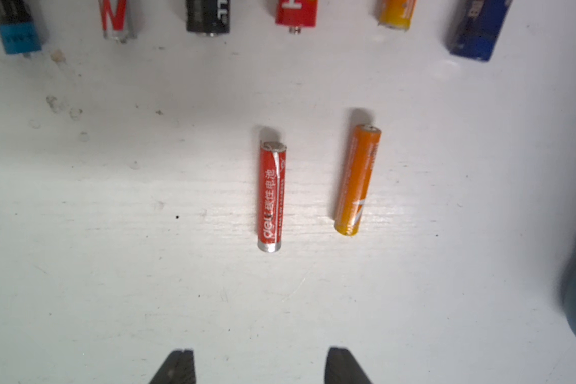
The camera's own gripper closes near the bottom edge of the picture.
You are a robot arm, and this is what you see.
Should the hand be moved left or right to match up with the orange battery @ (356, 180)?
My answer: right.
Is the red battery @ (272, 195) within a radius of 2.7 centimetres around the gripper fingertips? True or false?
false
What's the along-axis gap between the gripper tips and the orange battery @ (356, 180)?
56 millimetres forward.
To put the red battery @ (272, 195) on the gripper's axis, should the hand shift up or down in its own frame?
For pointing at the red battery @ (272, 195), the required vertical shift in gripper coordinates is up.
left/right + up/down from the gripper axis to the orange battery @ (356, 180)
It's 36 millimetres right and 26 millimetres up in the gripper's frame.
